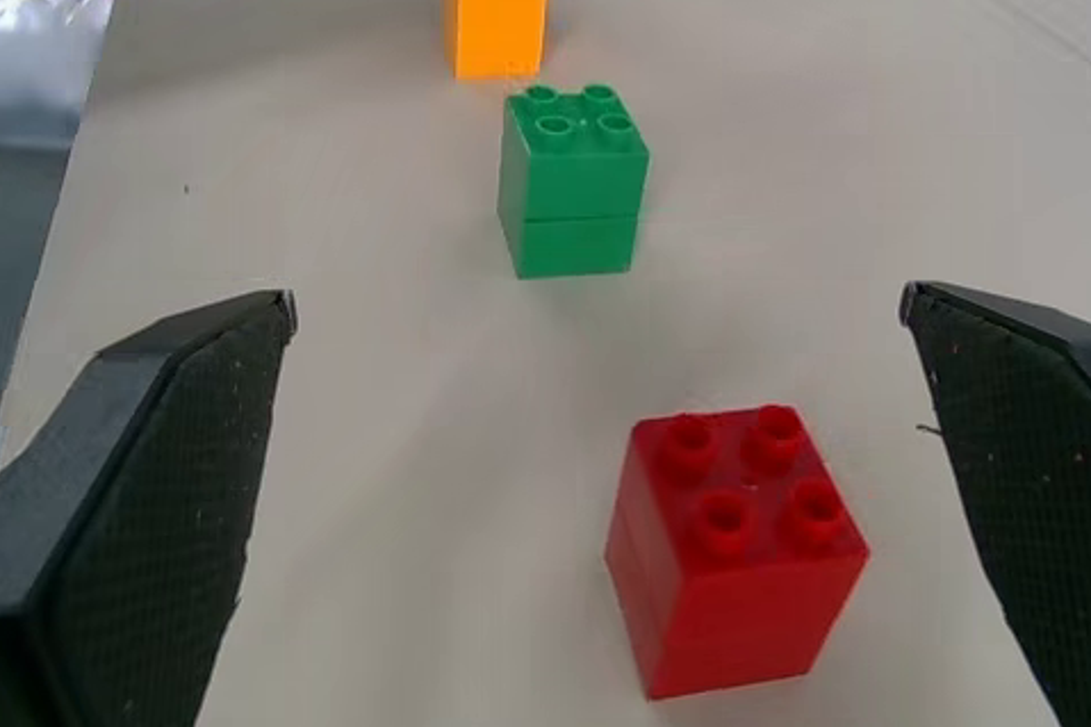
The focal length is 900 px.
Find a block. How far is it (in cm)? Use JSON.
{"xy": [736, 545], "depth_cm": 13.4}
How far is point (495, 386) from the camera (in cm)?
20.8
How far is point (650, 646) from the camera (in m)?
0.149
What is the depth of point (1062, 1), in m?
0.443
